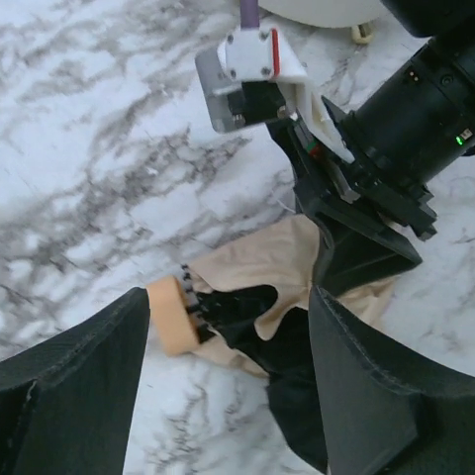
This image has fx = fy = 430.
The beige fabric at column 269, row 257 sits 13.3 cm from the gripper's fingertips.
